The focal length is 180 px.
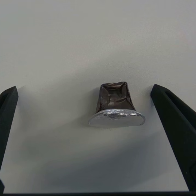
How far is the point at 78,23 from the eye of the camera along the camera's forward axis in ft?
0.44

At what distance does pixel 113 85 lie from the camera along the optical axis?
0.12 meters

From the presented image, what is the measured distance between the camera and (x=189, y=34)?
0.14 metres

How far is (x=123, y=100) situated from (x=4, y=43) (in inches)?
3.98

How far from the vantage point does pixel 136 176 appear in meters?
0.14

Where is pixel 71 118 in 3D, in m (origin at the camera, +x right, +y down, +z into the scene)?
(-0.021, 0.016, 0.134)

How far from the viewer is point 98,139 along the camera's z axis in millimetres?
136

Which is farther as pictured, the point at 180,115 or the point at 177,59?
the point at 177,59

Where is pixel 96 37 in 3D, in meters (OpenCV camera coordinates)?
(-0.002, -0.046, 0.134)

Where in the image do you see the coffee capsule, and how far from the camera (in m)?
(116, 107), 0.109 m

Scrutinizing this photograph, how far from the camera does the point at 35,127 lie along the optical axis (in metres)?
0.13

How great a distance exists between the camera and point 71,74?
133 millimetres

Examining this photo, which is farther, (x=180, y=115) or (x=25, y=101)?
(x=25, y=101)

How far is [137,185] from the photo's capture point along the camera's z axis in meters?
0.14

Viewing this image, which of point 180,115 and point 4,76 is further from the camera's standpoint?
point 4,76

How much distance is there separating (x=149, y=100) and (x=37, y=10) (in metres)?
0.11

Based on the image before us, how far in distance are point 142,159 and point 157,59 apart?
0.08 m

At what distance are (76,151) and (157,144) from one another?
61mm
